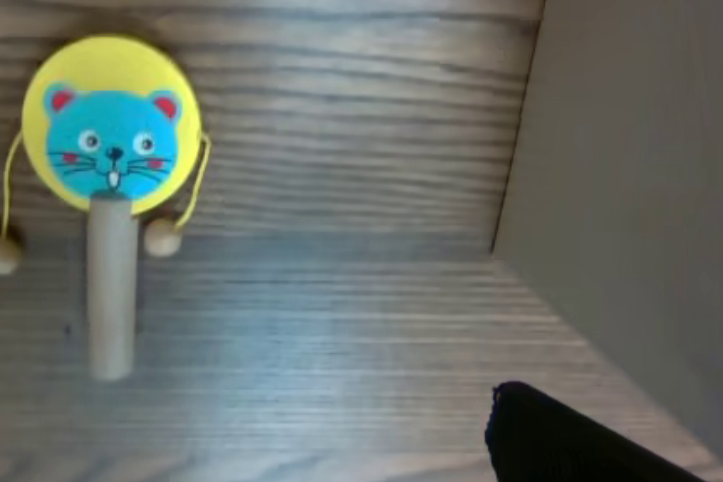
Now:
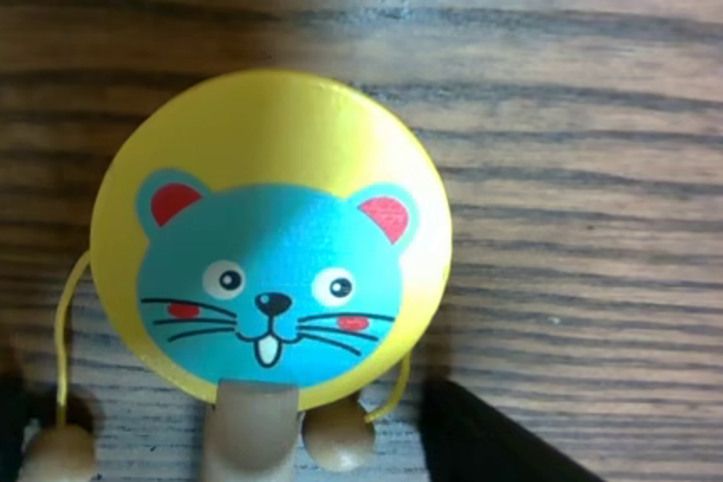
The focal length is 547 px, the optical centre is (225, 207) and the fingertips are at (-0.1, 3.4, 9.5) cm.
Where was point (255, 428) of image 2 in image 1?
[110, 220]
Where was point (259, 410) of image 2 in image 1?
[111, 212]
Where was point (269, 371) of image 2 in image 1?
[115, 191]
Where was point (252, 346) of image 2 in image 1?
[105, 178]
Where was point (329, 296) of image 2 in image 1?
[142, 149]
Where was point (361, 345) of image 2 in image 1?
[160, 176]
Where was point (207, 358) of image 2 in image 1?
[83, 185]
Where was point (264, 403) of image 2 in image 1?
[114, 208]
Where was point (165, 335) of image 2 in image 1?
[61, 172]
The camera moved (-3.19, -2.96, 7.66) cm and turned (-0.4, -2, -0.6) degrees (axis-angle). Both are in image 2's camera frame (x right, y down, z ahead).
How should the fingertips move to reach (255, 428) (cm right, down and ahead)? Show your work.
Match in image 1: (110, 220)
Lens distortion: small
Corrected for the turn = (110, 220) rotated by (0.4, 2, 0.6) degrees = (130, 215)
Disparity in y = 215 − 428 = -213 px
Pixels from centre = 215 − 207 = 8 px
Depth = (focal length × move down − pixels from centre × move ahead) / disparity = (547 × (-2.96) − 8 × 7.66) / (-213) = (-1619.12 − 61.28) / (-213) = -1680.4 / (-213) = 7.9 cm
Right of the camera = (x − centre x) × depth / focal length = (255 − 225) × 7.9 / 547 = 0.4 cm
Down from the camera = (y − centre y) × depth / focal length = (428 − 207) × 7.9 / 547 = 3.2 cm
Offset = (right, down, depth) − fingertips = (0.4, 3.2, 7.9) − (-0.1, 3.4, 9.5) = (0.5, -0.2, -1.6) cm
Between the fingers? yes
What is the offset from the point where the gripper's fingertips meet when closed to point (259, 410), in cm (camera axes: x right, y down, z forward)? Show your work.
Match in image 1: (111, 212)
Lens distortion: small
Corrected for the turn = (111, 212) rotated by (0.4, 2, 0.6) degrees = (131, 207)
Disparity in y = 207 − 410 = -203 px
Pixels from centre = 207 − 207 = 0 px
Depth = (focal length × move down − pixels from centre × move ahead) / disparity = (547 × (-2.96) − 0 × 7.66) / (-203) = (-1619.12 − 0) / (-203) = -1619.12 / (-203) = 8.0 cm
Right of the camera = (x − centre x) × depth / focal length = (259 − 225) × 8.0 / 547 = 0.5 cm
Down from the camera = (y − centre y) × depth / focal length = (410 − 207) × 8.0 / 547 = 3.0 cm
Offset = (right, down, depth) − fingertips = (0.5, 3.0, 8.0) − (-0.1, 3.4, 9.5) = (0.6, -0.4, -1.5) cm
Between the fingers? maybe
